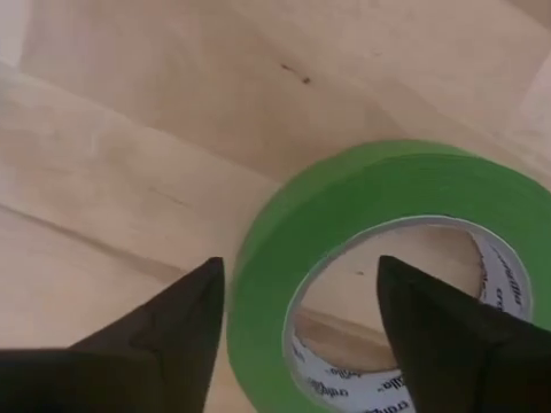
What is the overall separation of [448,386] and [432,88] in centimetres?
9.0

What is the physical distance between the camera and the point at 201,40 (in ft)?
0.371

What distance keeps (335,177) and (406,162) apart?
2.0 centimetres

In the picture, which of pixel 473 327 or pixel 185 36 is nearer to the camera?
pixel 473 327

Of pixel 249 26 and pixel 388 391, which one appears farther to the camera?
pixel 388 391

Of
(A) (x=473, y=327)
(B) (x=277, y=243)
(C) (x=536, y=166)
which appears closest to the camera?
(A) (x=473, y=327)

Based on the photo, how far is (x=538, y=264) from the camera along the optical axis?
0.379ft

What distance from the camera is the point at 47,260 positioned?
13.4 centimetres

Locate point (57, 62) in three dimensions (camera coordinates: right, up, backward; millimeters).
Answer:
(-67, 45, -113)

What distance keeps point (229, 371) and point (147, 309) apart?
0.319ft

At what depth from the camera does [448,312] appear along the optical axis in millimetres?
71

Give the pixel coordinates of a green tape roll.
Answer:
(409, 258)

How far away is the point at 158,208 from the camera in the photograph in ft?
0.425

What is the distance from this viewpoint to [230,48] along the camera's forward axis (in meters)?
0.114

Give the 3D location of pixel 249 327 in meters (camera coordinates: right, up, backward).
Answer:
(-0.008, -0.038, -0.117)

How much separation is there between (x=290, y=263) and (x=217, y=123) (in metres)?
0.051

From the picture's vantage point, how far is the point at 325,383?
14.1 cm

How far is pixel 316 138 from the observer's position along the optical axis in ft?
0.408
